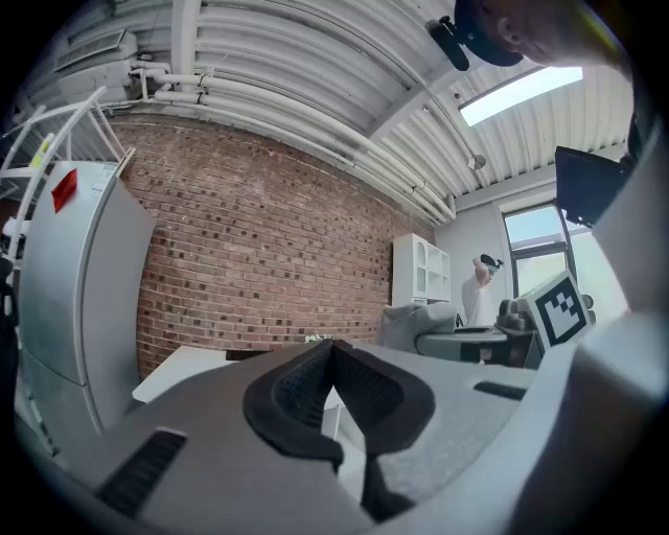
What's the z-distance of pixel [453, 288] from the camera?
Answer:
around 2.082m
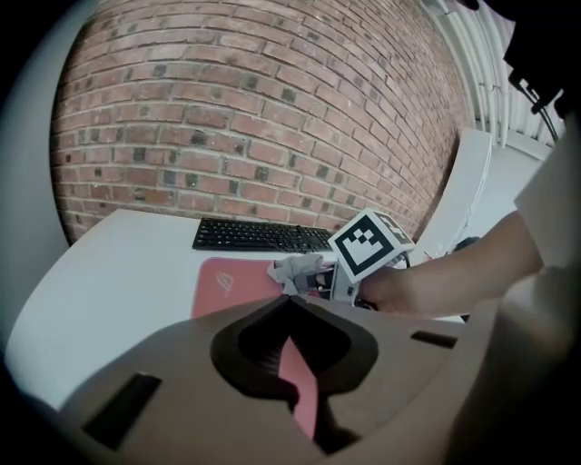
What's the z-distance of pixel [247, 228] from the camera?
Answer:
around 0.370m
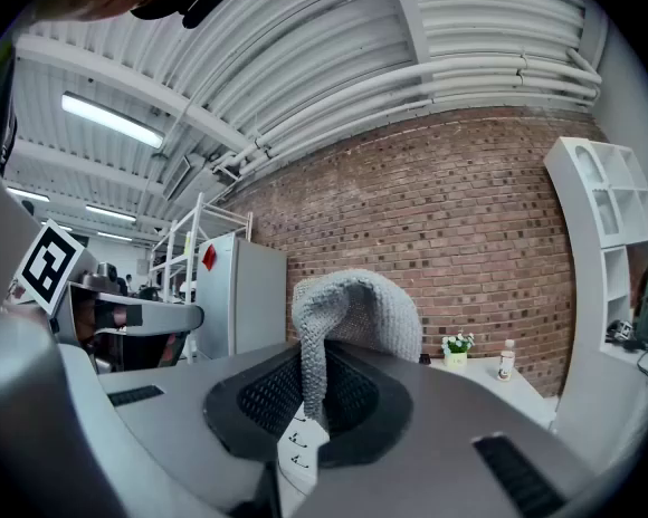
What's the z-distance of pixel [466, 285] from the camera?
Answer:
around 0.836m
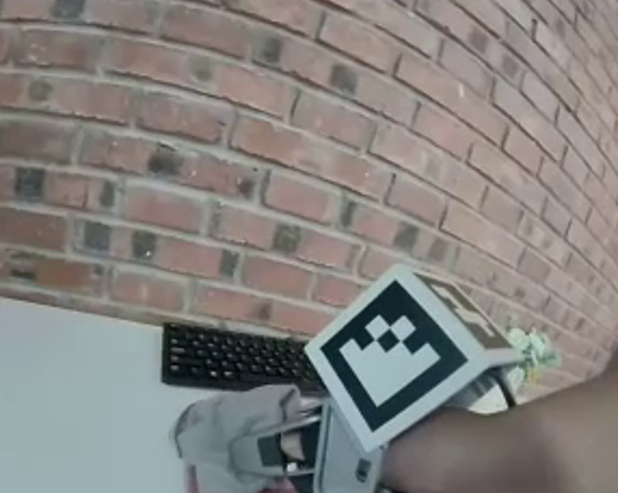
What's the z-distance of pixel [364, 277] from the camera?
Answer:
around 0.542m
